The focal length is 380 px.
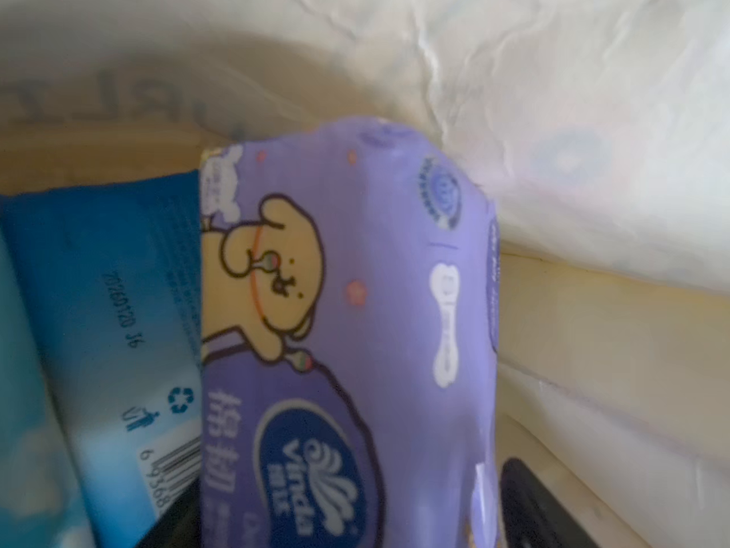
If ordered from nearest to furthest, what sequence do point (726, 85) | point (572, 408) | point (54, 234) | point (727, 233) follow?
point (726, 85), point (727, 233), point (54, 234), point (572, 408)

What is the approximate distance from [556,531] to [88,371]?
11.8cm

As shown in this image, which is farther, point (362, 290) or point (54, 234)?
point (54, 234)

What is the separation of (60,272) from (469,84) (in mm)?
117

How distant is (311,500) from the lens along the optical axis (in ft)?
0.212

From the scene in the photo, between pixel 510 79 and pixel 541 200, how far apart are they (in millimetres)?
39

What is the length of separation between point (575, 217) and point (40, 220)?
15.0 cm

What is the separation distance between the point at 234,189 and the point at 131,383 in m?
0.077

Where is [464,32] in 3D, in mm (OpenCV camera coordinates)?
(19, -42, 71)

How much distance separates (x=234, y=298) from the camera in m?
0.068

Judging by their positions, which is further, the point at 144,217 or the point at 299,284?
the point at 144,217

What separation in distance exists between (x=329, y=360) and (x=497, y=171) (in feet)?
0.221

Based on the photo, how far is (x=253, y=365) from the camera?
0.067 metres

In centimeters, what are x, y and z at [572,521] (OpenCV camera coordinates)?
(3.9, 4.4, 7.3)

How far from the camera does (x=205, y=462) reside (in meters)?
0.072

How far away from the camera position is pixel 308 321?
0.064 metres

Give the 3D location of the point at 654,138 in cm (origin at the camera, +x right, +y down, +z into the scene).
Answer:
(5.7, -2.5, 7.3)

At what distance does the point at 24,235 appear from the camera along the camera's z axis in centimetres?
10.6

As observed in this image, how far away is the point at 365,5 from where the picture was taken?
6.9cm

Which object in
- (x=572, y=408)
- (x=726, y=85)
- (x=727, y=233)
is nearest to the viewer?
(x=726, y=85)

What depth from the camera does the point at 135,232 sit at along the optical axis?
0.122 meters

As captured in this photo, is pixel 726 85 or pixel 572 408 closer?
pixel 726 85

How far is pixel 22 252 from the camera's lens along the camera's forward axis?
0.344 feet
